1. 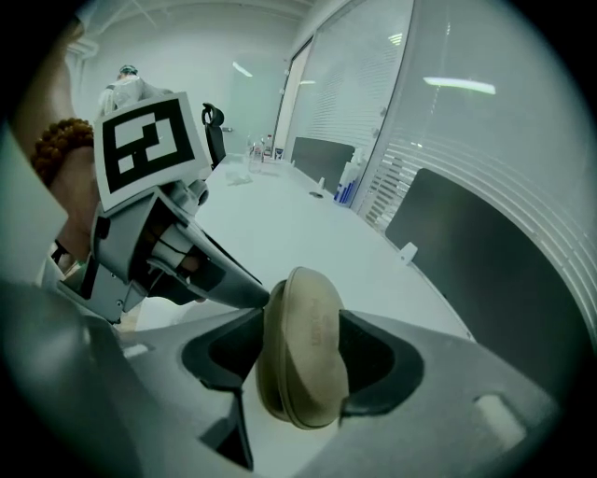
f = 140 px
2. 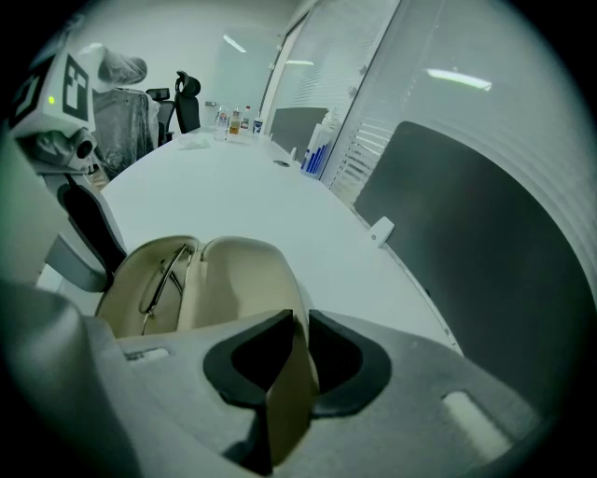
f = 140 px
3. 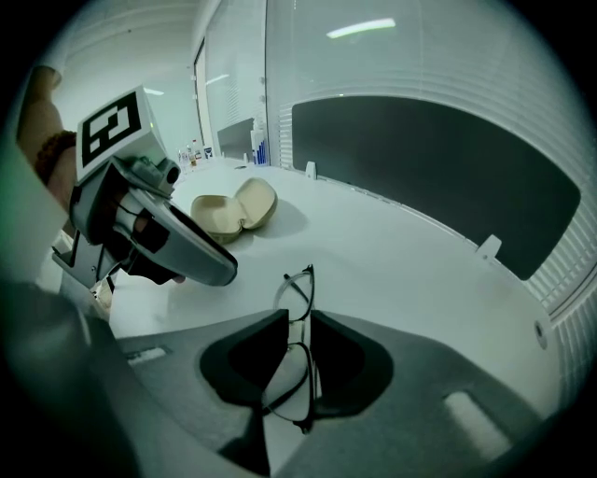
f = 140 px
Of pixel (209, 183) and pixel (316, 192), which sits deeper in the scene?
Pixel (209, 183), it's more distant.
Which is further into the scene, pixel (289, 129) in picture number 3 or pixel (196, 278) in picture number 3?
Probably pixel (289, 129) in picture number 3.
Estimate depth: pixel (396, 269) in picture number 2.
About 9.4 inches from the camera.
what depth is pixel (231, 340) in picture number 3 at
Somewhere near 2.1 inches.
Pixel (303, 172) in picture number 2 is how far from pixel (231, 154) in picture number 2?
That's roughly 10.8 inches.
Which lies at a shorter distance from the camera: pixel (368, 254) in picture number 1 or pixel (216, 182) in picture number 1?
Pixel (368, 254) in picture number 1 is closest.
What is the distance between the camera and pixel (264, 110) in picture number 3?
20.7 inches, roughly.
